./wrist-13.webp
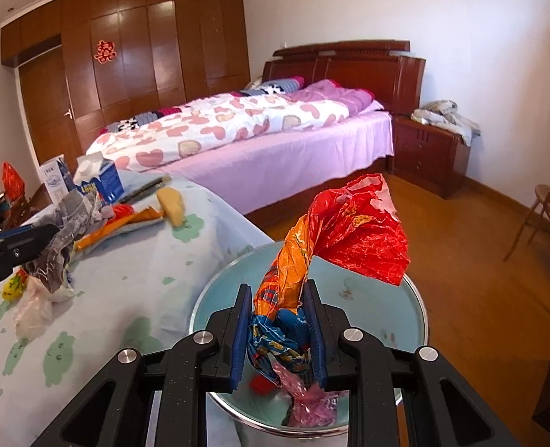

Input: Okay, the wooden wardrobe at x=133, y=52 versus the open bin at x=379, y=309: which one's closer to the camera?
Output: open bin
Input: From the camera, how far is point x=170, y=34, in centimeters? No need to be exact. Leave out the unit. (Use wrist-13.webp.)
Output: 247
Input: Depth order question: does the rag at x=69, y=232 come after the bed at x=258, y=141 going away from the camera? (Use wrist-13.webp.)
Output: no
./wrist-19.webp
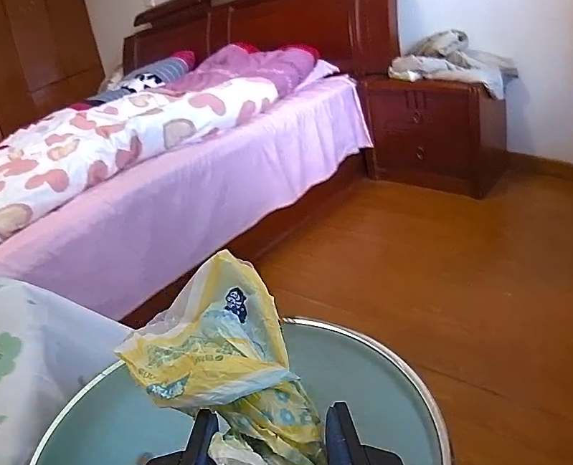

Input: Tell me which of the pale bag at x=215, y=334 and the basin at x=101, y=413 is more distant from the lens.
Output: basin
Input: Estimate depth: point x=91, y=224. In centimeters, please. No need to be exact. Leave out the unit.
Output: 103
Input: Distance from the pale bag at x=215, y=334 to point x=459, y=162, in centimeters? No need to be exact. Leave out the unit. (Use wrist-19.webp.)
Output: 171
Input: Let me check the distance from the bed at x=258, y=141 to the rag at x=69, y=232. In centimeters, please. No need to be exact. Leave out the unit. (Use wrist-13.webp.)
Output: 113
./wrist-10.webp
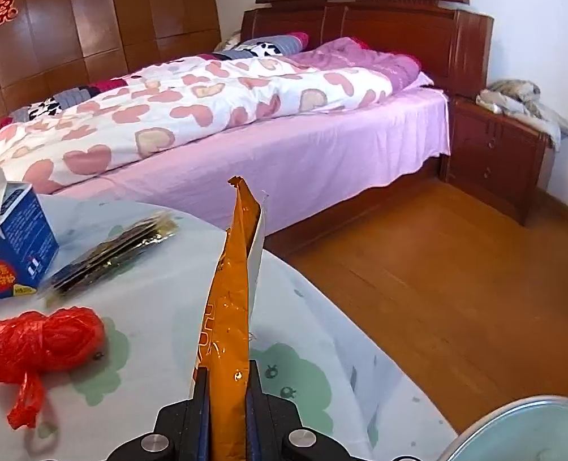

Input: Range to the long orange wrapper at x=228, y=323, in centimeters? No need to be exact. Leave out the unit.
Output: 10
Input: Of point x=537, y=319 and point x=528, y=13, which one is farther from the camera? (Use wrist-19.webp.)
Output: point x=528, y=13
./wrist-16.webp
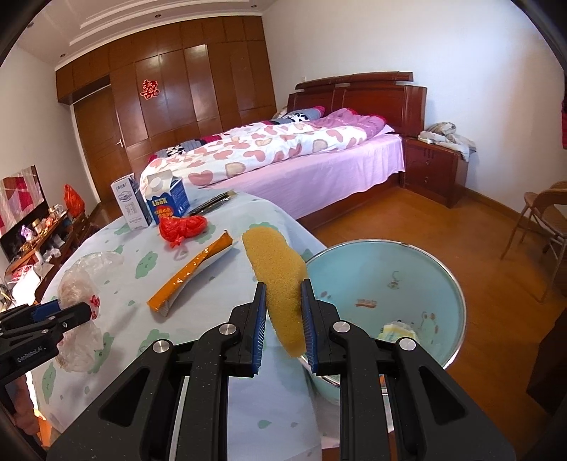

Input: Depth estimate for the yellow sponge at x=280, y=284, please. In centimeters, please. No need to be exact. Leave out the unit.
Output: 11
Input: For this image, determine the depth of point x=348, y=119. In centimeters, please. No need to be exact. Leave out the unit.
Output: 165
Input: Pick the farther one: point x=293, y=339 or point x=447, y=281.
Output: point x=447, y=281
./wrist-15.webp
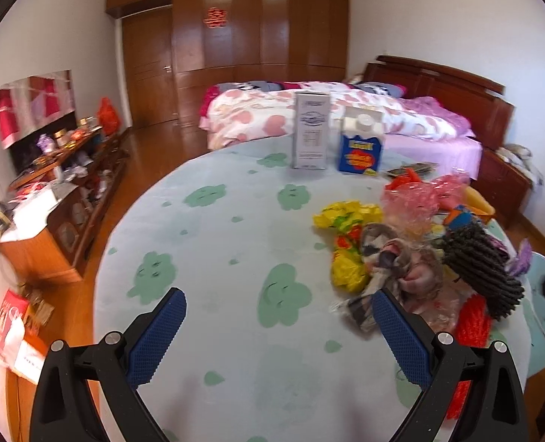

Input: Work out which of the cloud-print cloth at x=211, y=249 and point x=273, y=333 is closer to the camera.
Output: point x=273, y=333
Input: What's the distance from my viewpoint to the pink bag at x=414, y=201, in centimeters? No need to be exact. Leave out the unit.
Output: 18
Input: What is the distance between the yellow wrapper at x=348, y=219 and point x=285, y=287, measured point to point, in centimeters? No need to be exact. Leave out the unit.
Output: 9
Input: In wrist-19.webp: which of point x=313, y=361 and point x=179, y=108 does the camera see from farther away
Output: point x=179, y=108
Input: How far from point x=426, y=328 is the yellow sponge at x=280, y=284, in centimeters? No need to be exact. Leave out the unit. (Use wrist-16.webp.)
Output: 28
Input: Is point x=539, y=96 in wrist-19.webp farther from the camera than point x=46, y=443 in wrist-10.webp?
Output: yes
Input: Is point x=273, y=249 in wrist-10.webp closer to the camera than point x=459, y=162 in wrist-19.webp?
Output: yes
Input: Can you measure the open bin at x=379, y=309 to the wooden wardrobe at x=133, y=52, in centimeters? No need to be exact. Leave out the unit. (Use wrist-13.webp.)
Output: 366
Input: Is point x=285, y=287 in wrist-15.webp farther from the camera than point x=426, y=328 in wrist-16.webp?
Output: no
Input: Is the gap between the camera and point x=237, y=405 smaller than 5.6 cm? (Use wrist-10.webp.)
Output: no
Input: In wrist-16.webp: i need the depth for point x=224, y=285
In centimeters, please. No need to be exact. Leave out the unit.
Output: 25
